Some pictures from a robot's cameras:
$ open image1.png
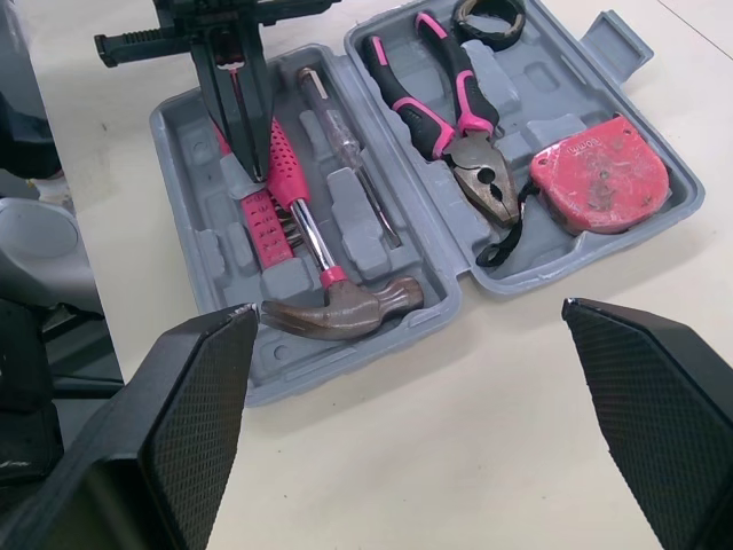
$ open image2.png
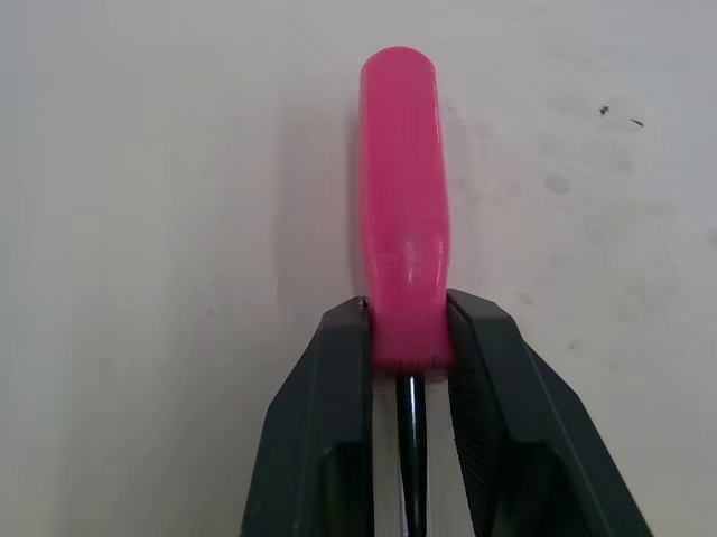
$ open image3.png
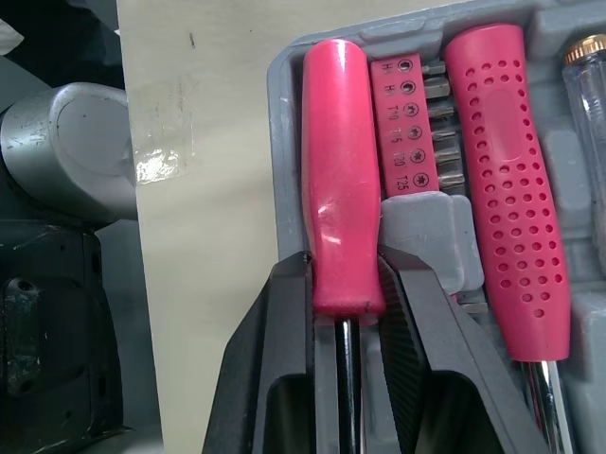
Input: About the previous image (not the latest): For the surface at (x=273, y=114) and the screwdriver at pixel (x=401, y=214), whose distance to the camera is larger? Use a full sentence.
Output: Checking the surface at (x=273, y=114) against the screwdriver at pixel (x=401, y=214), the farther from the camera turns out to be the surface at (x=273, y=114).
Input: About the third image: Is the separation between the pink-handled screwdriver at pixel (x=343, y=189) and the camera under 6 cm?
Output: nope
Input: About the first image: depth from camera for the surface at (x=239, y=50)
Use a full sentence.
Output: The estimated depth of the surface at (x=239, y=50) from the camera is 21.8 cm.
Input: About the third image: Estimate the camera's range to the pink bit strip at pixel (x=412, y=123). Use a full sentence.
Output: Measured from the camera, the pink bit strip at pixel (x=412, y=123) is 11.8 cm away.
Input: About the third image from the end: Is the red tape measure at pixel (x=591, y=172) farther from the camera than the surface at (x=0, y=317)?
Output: nope
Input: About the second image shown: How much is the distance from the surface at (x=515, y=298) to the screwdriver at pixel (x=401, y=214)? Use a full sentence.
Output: The actual distance between the surface at (x=515, y=298) and the screwdriver at pixel (x=401, y=214) is close to 4.6 cm.
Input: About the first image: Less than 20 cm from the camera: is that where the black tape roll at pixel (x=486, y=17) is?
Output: nope
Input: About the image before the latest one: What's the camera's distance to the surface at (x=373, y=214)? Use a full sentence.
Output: Looking through the camera, the surface at (x=373, y=214) is about 9.5 cm away.
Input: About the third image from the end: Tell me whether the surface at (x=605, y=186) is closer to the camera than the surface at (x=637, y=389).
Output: nope
